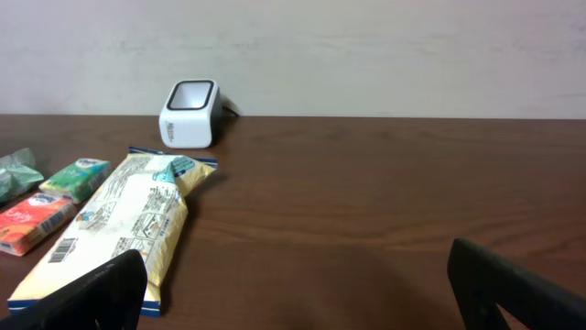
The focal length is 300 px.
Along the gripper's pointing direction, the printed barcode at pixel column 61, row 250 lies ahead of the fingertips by 14.5 centimeters.
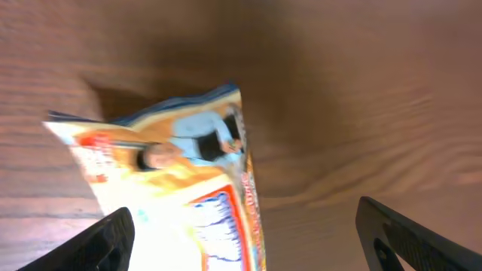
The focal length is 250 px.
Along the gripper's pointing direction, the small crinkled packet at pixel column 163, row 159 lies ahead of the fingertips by 5.8 centimeters.
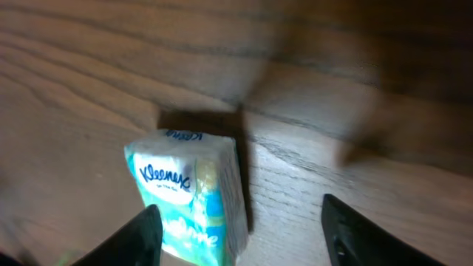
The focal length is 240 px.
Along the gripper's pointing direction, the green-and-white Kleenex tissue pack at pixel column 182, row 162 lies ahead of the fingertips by 1.5 centimeters.
